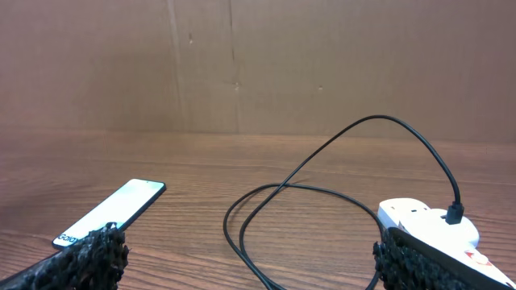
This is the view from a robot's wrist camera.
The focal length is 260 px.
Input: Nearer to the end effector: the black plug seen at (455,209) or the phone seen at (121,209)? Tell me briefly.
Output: Nearer: the black plug
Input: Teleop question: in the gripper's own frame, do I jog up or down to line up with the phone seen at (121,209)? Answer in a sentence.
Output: Shift down.
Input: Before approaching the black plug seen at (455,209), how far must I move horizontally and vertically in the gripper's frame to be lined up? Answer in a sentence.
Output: It's 20.1 cm right and 9.7 cm down.
